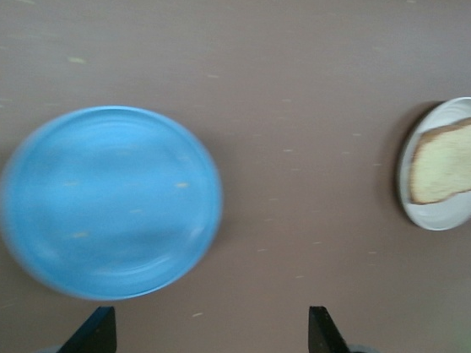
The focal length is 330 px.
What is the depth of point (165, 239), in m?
0.364
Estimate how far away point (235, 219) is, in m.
0.399
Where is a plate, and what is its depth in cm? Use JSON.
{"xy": [110, 193], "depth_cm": 33.3}
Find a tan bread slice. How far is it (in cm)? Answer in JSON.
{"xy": [447, 151], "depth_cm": 48.7}
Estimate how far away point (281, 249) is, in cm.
43.6
